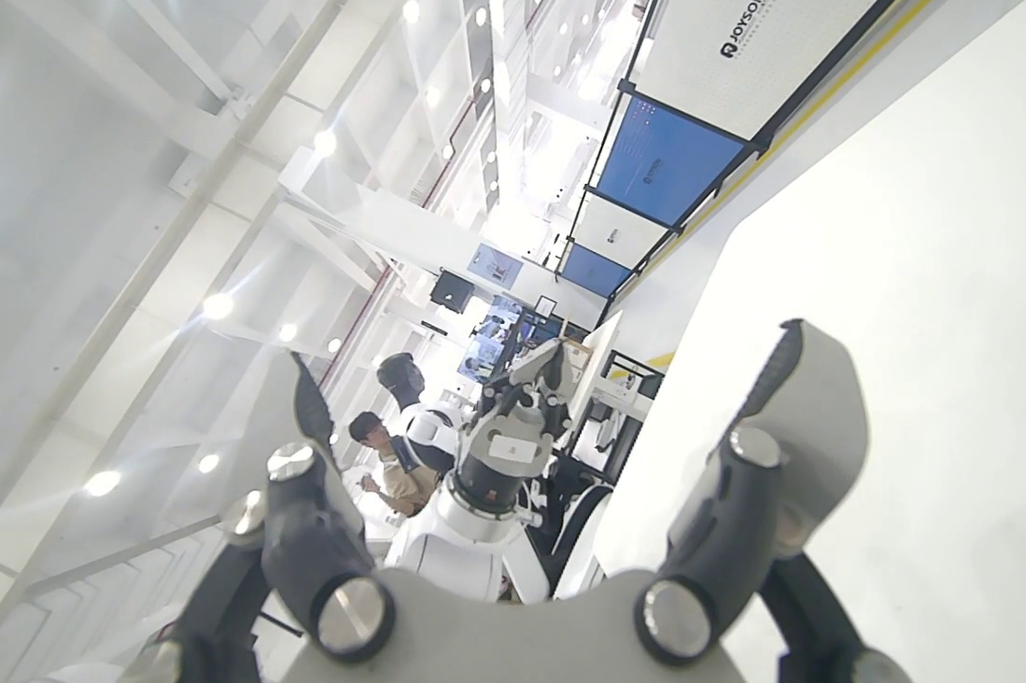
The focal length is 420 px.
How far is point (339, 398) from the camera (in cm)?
732.1
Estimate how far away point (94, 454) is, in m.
4.643
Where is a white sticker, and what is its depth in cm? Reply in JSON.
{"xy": [512, 449], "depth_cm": 36.2}
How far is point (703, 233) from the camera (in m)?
3.429
